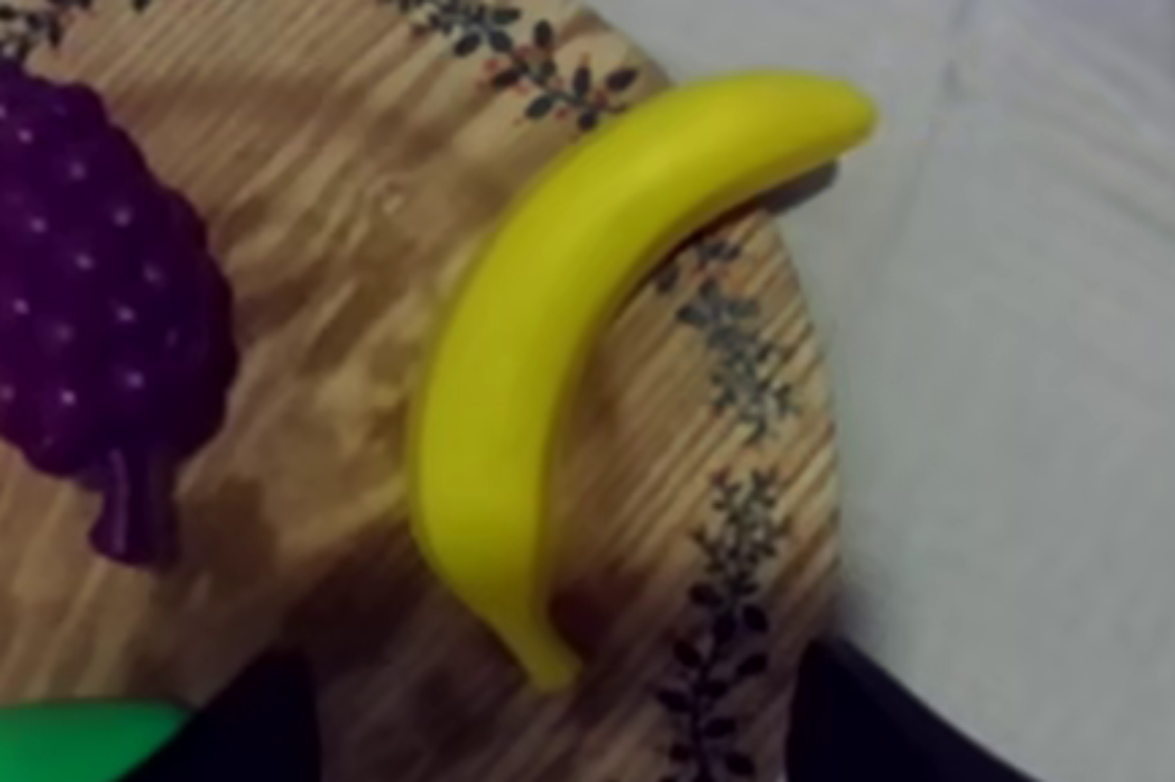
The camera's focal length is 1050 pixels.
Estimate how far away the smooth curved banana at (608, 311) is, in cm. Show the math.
Actual size ≈ 13.4 cm
Opposite edges: (456, 593), (737, 75)
Apparent size = √((737 − 456)² + (593 − 75)²) = 589 px
Depth = focal length × actual size / apparent size = 1050 × 13.4 / 589 = 23.9 cm
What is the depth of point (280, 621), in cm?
26.2
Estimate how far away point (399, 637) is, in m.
0.258
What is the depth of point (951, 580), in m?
0.253
